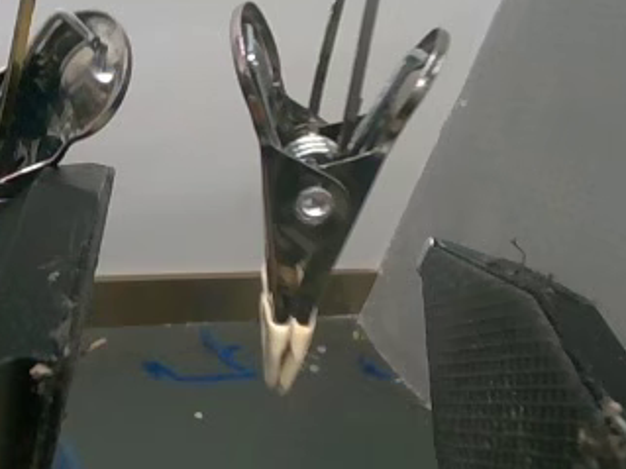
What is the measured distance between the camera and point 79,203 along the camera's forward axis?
0.085m

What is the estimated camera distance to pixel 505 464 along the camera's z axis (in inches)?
3.30

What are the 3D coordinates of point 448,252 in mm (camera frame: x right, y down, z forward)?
(17, 2, 105)

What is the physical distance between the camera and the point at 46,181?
0.088 m

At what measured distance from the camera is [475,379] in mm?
92

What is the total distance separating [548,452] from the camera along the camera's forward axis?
78 millimetres

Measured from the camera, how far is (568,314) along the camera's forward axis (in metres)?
0.086

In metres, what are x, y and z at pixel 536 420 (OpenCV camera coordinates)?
(0.022, 0.018, 0.080)

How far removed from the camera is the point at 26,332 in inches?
2.58

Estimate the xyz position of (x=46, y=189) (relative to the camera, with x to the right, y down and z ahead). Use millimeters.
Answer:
(-31, -5, 86)

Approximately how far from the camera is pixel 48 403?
0.065 metres

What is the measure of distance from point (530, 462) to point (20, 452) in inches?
1.91

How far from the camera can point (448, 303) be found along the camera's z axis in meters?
0.102
